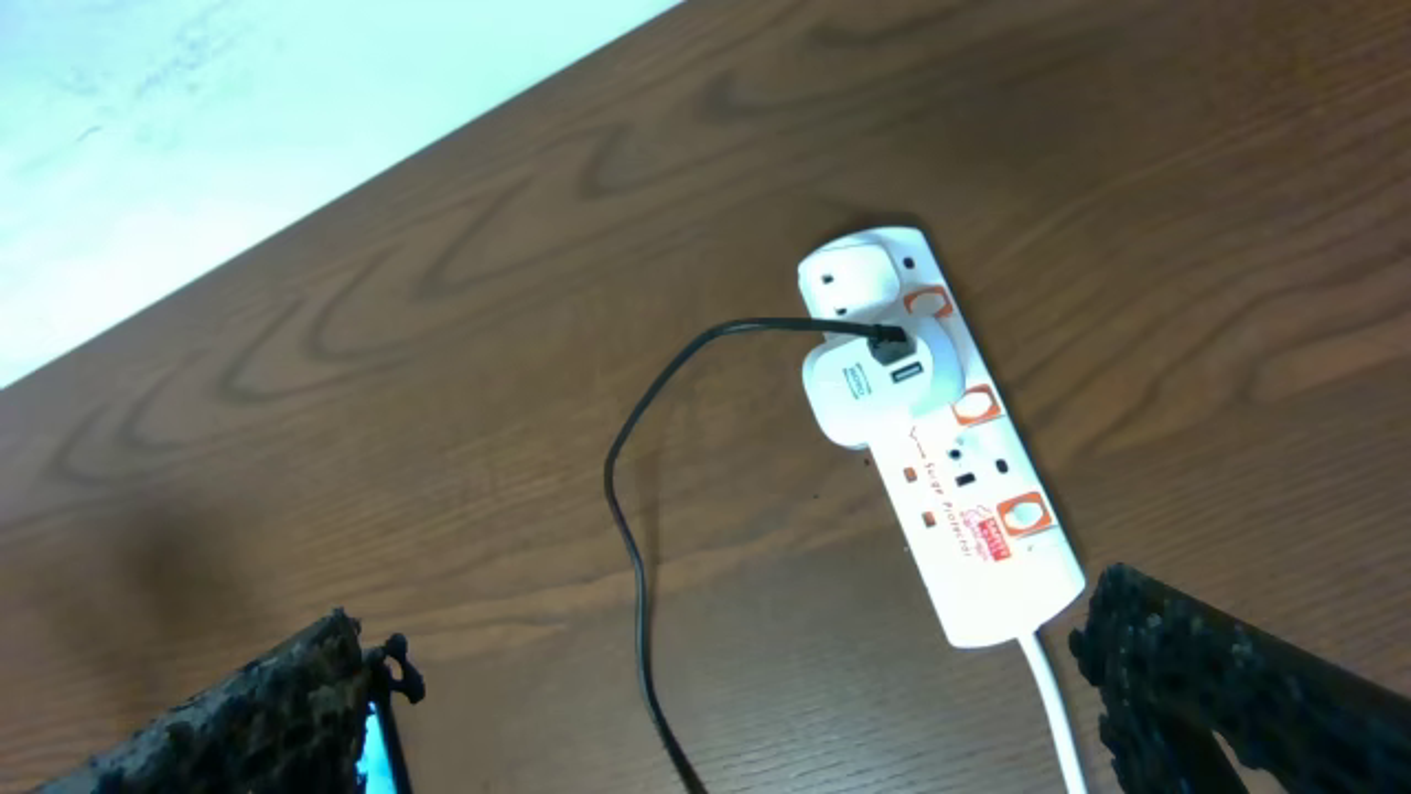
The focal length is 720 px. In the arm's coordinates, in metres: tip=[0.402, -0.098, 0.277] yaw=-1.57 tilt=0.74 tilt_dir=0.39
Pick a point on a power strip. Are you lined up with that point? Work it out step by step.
Power strip: pixel (909, 404)
Where the gripper would land if lowered straight down: (890, 593)
Offset right in the picture ≈ 0.018 m
Offset up in the picture ≈ 0.084 m
Picture right, in the arm's axes = (cos(yaw), sin(yaw)) = (cos(-1.57), sin(-1.57)) = (0.001, -1.000)
Picture up, in the arm's axes = (-sin(yaw), cos(yaw)) = (1.000, 0.001)
Move = offset right × picture right + offset up × picture up = 0.018 × (0.001, -1.000) + 0.084 × (1.000, 0.001) = (0.084, -0.018) m
Goal = tip + move = (0.402, -0.098) + (0.084, -0.018) = (0.486, -0.116) m
Distance to move = √(0.084² + (-0.018)²) = 0.086 m
Lined up (within 0.02 m)? 0.086 ≥ 0.02, so no
